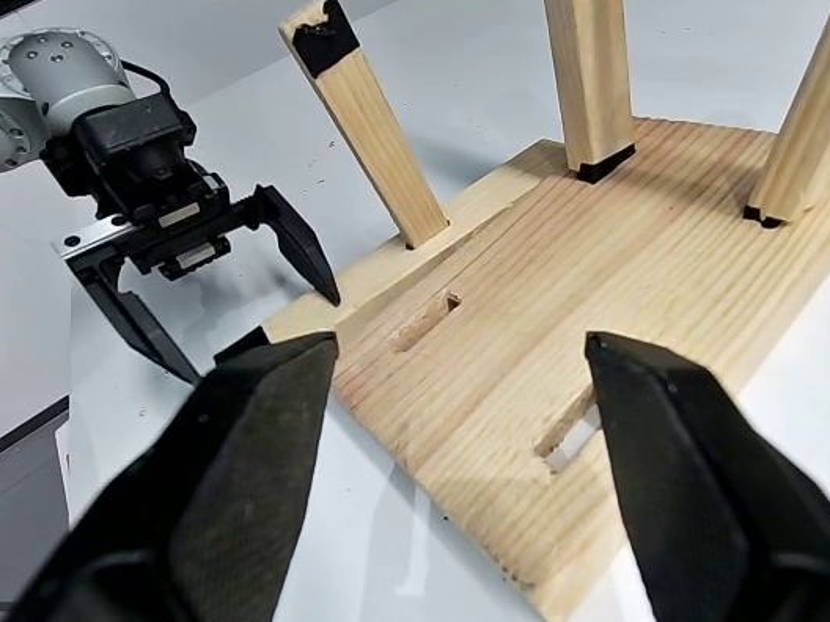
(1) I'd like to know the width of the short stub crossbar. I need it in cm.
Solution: 2.6cm.
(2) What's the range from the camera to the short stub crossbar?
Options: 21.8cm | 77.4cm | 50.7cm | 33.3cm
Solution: 21.8cm
